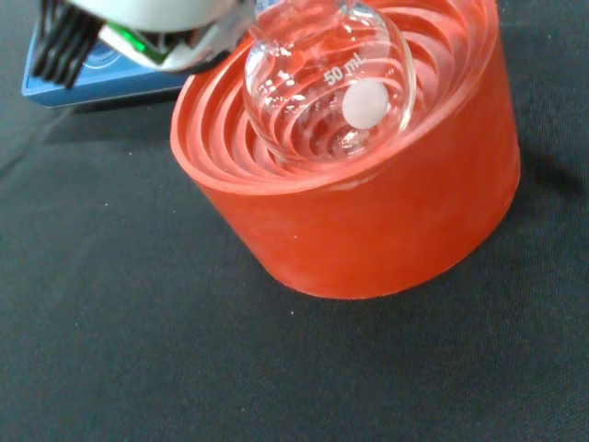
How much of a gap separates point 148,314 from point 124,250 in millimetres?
37

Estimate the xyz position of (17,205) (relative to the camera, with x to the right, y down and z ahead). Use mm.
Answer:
(-134, -8, 271)

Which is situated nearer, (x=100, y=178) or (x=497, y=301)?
(x=497, y=301)

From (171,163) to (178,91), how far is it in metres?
0.049

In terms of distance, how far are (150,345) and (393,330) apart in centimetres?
8.1

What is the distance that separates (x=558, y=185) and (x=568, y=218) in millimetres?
12

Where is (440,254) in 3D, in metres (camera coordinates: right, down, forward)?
(0.038, 0.009, 0.151)

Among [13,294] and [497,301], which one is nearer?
[497,301]

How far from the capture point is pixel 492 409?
131 millimetres

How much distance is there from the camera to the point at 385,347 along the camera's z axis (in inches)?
5.93

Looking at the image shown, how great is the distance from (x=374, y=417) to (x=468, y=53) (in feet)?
0.307

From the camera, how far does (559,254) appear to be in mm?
147

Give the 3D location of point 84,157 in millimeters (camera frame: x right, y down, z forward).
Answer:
(-103, -31, 274)

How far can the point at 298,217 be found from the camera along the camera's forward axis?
0.136 metres

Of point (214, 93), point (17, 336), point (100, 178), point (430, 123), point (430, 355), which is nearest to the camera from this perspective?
point (430, 123)

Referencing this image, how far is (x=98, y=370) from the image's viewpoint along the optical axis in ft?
0.610

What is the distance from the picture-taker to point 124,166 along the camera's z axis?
10.04 inches

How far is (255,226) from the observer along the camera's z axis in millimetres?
147

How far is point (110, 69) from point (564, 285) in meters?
0.214

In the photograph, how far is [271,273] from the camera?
17.8 centimetres

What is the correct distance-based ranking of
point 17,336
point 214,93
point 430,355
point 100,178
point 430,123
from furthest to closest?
point 100,178 > point 17,336 > point 214,93 > point 430,355 > point 430,123

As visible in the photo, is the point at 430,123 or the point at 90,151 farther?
the point at 90,151

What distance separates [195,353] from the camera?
0.174 m
